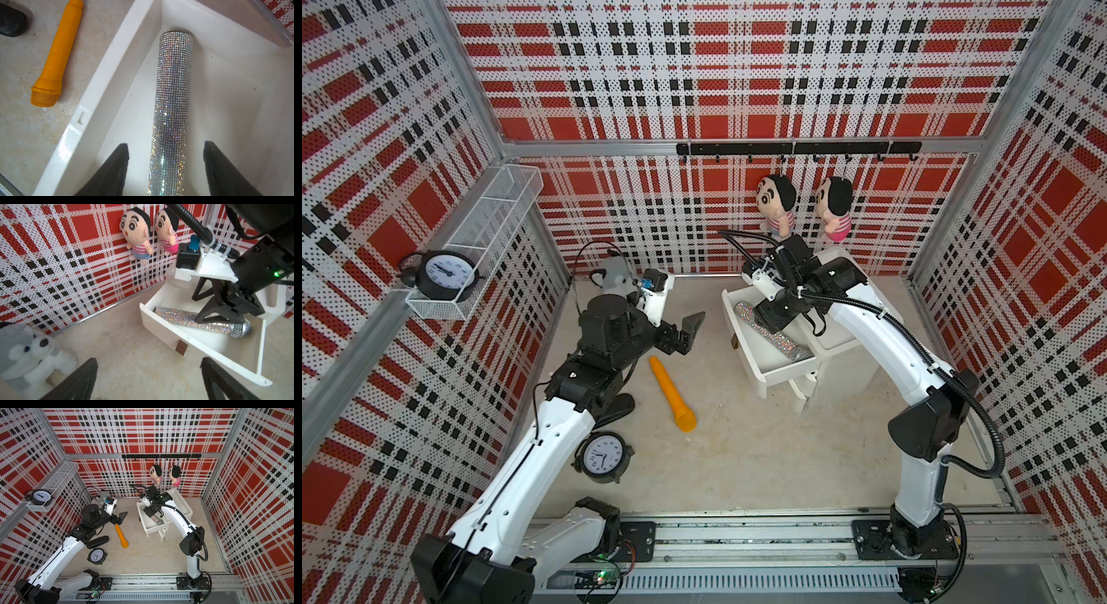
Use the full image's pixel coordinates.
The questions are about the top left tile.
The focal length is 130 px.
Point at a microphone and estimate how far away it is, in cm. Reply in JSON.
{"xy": [171, 96], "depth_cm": 14.5}
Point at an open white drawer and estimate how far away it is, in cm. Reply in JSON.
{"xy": [118, 56], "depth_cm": 11.1}
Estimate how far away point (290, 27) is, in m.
0.38
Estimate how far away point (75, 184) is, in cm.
13.3
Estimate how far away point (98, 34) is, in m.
0.33
